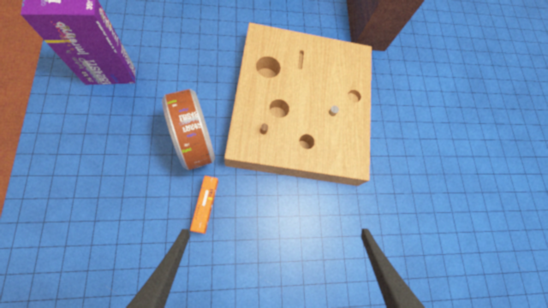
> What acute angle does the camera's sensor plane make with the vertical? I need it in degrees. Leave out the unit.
71
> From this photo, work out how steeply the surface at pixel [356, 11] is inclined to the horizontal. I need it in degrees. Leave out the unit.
90
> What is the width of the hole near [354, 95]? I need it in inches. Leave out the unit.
0.7
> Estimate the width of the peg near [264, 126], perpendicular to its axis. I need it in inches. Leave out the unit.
0.4
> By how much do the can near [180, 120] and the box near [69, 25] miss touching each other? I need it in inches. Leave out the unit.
2.7
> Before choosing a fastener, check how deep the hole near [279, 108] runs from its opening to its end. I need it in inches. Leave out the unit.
0.9
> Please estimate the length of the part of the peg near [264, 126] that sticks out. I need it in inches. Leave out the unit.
0.5
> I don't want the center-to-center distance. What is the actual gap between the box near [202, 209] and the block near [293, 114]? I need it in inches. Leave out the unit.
0.8
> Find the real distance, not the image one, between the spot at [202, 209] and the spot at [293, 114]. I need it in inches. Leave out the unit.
6.1
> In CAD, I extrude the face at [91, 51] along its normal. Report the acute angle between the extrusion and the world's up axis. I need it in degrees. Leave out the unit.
90
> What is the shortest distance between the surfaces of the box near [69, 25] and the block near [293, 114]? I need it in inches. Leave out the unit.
5.2
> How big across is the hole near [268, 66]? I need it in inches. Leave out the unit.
1.3
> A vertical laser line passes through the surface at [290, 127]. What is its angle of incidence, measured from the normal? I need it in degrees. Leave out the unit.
0
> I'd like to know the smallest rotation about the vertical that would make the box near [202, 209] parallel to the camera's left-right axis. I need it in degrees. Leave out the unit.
80
